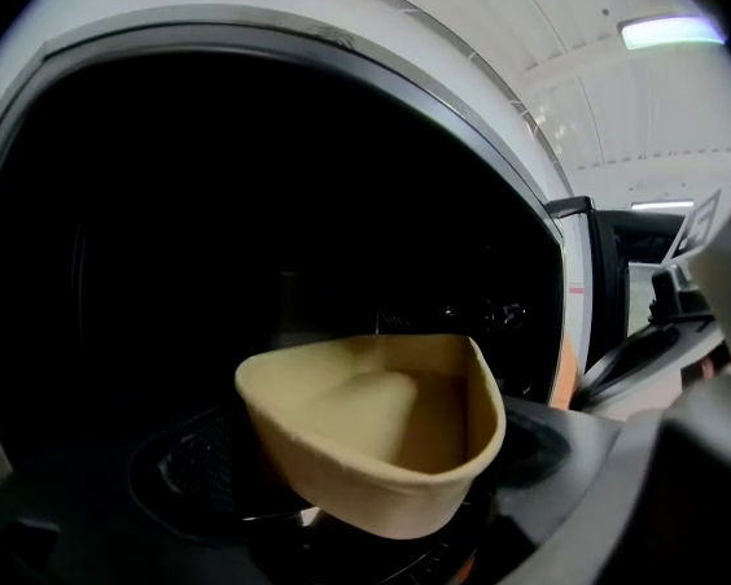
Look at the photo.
pixel (284, 331) depth value: 32.1 centimetres
pixel (491, 324) distance from lens: 17.2 centimetres
further back: pixel (283, 341) or pixel (516, 188): pixel (283, 341)
pixel (382, 339) vs pixel (473, 147) farther: pixel (382, 339)
range to pixel (508, 177): 8.0 centimetres
